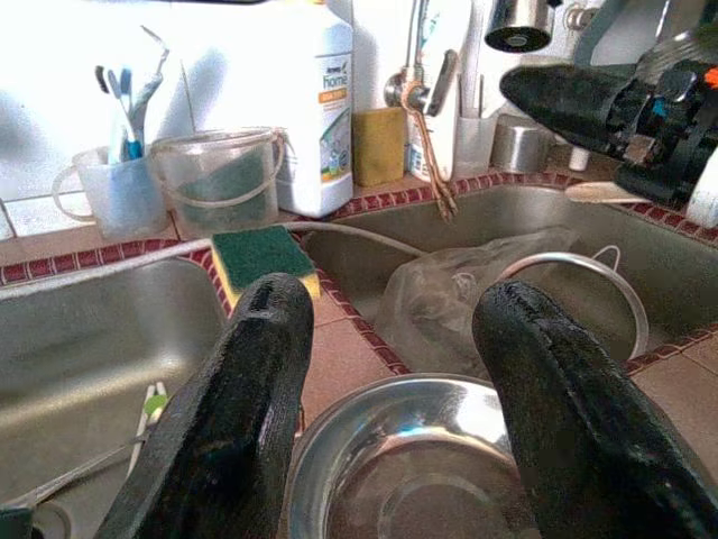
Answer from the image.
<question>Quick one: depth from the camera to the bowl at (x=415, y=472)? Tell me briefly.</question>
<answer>0.225 meters.</answer>
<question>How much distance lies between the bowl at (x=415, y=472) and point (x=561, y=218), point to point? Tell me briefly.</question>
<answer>Roughly 0.497 meters in a straight line.</answer>
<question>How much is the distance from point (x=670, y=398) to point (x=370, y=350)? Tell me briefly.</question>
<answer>Looks like 0.181 meters.</answer>
